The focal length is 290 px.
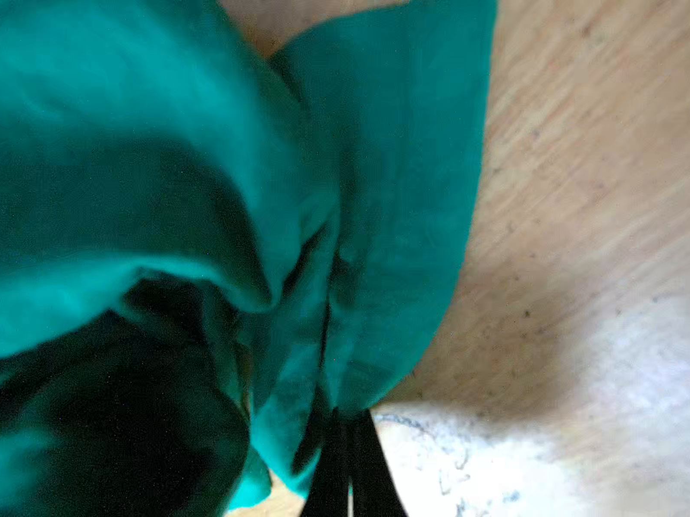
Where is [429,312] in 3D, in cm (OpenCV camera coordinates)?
(2.3, 1.4, 8.1)

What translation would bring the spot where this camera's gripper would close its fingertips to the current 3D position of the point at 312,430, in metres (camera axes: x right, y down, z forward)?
(-0.008, 0.006, 0.004)

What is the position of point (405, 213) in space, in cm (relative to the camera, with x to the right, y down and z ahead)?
(1.6, -1.1, 7.6)

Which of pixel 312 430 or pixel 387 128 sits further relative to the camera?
pixel 312 430

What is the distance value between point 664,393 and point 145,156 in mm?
127

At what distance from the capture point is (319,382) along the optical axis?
9.5cm

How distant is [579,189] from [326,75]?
6.5cm

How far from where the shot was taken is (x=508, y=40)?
0.065 metres

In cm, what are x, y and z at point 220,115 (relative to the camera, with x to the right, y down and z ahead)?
(-2.8, -3.0, 6.3)

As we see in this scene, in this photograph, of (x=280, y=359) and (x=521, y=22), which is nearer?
(x=521, y=22)

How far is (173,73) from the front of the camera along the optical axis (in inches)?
2.37

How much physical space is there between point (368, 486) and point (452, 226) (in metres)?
0.059

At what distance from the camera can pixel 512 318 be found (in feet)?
0.251

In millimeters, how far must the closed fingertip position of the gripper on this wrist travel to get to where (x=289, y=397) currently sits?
17

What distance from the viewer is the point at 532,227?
71 mm

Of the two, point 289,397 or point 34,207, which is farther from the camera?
point 289,397

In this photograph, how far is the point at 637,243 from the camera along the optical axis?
0.207ft

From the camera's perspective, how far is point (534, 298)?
7.4cm

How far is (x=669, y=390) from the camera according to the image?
0.215 feet

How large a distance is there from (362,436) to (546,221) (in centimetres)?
6.9

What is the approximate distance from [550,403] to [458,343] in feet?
0.084

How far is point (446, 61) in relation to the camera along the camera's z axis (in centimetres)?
6.6

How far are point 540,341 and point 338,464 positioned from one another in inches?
2.26

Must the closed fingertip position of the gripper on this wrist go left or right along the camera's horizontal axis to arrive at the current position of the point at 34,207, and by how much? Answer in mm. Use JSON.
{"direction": "left", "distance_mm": 63}
